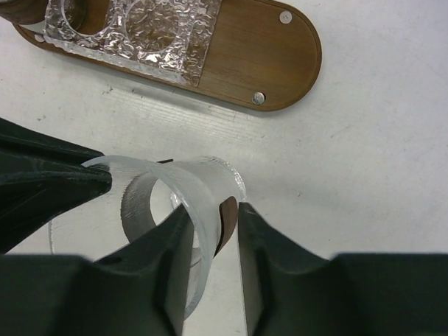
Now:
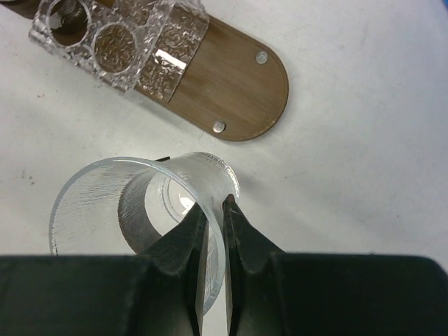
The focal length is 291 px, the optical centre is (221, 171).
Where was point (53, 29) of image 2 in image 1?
[69, 21]
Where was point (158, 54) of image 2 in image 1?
hidden
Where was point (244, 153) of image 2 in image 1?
[283, 123]
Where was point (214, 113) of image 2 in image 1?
[249, 86]
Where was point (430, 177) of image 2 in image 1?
out of view
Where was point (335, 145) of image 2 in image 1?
[371, 92]
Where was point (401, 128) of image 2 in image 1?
[430, 60]
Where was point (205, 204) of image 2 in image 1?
moved
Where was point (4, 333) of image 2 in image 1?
on the gripper
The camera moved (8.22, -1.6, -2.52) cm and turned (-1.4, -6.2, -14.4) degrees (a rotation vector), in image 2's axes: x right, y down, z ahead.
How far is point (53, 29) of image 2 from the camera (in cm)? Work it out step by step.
Match in image 1: (69, 21)
Lens distortion: small
Without the rotation = (69, 21) rotated by (1.4, 6.2, 14.4) degrees = (146, -10)
Disparity in x = 146 - 53 = 93 px
Pixels from centre = 146 - 221 = -75 px
Depth = (focal length * move right - pixels from centre * move ahead) / disparity = (291 * 8.22 - (-75) * (-2.52)) / 93 = (2392.02 - 189) / 93 = 2203.02 / 93 = 23.7 cm
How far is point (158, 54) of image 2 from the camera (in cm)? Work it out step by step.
Match in image 1: hidden, so can't triangulate
Depth by eye ≈ 29.2 cm
